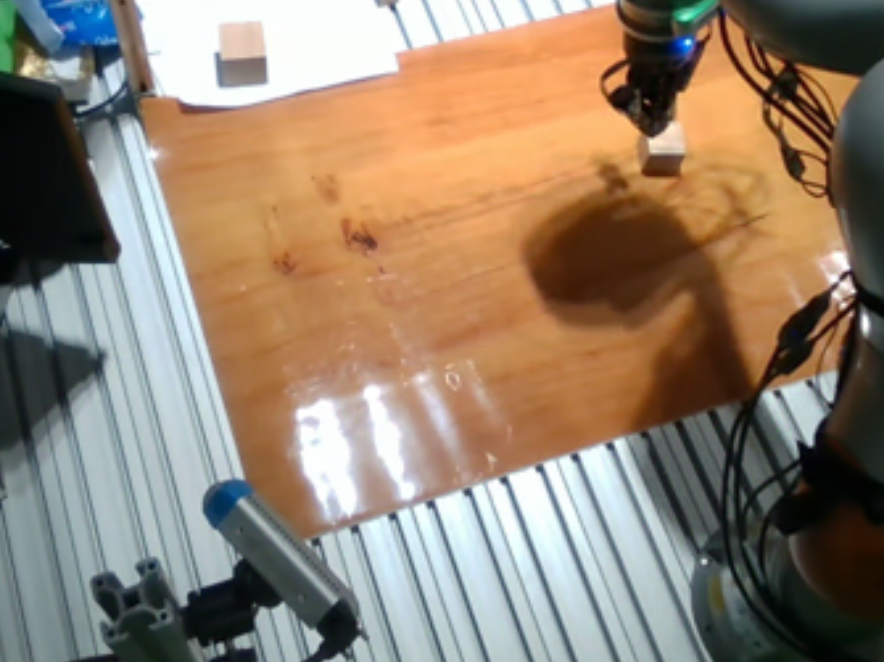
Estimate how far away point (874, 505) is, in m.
0.924
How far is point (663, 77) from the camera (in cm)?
125.0
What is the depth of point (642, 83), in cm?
124.5
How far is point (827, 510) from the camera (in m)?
0.953
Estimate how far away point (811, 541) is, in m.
0.967
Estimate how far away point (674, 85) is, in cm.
128.5
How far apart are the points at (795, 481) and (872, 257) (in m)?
0.257
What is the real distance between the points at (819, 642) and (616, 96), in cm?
57.7
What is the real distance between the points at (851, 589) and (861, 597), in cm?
1.0
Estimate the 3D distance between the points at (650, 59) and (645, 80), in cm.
3.4
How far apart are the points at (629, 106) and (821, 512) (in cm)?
48.0
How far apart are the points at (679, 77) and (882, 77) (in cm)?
50.4
